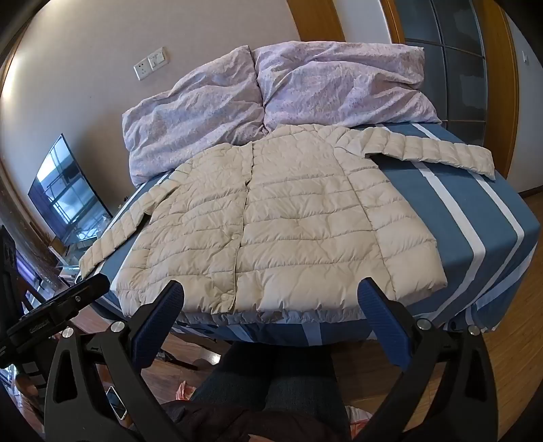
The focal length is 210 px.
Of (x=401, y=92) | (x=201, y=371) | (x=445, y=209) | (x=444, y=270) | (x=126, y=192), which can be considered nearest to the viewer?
(x=444, y=270)

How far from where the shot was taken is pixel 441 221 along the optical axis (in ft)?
0.777

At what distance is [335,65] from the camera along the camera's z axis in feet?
1.533

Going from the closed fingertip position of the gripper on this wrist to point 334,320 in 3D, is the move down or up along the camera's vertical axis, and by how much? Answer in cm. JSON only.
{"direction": "down", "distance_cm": 7.4}

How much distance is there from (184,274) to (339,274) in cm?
20.4

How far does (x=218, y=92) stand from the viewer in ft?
1.944

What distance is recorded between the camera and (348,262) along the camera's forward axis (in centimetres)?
22.4

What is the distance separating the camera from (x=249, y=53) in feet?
1.808

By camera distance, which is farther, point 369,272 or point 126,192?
point 126,192

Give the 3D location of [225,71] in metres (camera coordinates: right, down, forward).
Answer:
(-0.153, -0.499, 0.560)

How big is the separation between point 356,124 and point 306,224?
43.9cm

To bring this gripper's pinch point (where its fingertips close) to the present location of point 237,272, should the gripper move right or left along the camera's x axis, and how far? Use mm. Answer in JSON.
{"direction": "left", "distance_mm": 43}

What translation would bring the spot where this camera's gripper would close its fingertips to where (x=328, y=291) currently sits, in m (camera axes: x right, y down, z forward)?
(0.059, 0.037, 0.075)

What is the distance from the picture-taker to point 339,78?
1.577 feet

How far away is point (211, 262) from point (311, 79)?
566 mm

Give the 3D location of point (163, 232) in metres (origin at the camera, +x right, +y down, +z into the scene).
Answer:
(-0.213, 0.024, 0.376)

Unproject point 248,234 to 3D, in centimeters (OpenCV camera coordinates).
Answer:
(-3.2, 1.9, 30.2)

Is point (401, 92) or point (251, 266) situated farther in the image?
point (401, 92)

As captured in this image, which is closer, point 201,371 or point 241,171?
point 241,171

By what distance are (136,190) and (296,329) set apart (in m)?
0.811

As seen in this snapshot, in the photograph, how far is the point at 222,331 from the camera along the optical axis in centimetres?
35.3

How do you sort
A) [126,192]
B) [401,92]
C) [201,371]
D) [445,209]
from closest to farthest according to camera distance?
[445,209] → [401,92] → [201,371] → [126,192]

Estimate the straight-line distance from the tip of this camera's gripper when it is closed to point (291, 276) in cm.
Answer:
10.2

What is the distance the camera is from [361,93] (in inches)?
18.90

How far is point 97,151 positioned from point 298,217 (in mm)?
1237

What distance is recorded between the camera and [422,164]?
1.131ft

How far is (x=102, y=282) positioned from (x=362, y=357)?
0.959m
